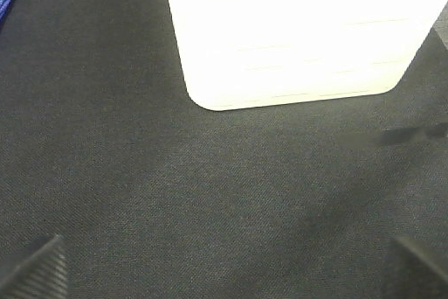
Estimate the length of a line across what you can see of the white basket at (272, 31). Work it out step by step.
Real span: about 20.7 cm
Edges: (176, 34), (426, 34)
Apparent span = 426 - 176 = 250 px
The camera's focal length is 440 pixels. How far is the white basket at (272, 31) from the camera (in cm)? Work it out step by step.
Distance from the camera = focal length * real span / apparent span = 440 * 20.7 / 250 = 36.4 cm
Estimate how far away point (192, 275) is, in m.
0.34
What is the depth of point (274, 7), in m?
0.31
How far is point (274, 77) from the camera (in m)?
0.39
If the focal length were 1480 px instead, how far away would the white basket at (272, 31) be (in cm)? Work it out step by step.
Distance from the camera = focal length * real span / apparent span = 1480 * 20.7 / 250 = 122.5 cm
